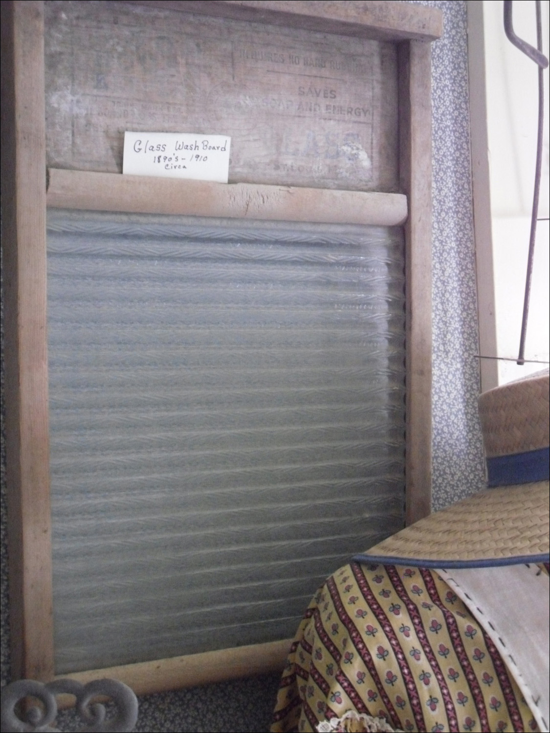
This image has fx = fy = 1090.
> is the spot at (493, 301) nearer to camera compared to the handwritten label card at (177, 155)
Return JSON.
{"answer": false}
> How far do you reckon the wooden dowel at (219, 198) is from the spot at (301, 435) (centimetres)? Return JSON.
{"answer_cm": 20.3}
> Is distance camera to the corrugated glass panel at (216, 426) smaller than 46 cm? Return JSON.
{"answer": false}
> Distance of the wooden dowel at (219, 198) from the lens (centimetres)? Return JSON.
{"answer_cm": 83.3}
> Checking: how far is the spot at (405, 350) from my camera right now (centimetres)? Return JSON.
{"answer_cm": 91.5}
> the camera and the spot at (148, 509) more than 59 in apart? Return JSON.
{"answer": false}
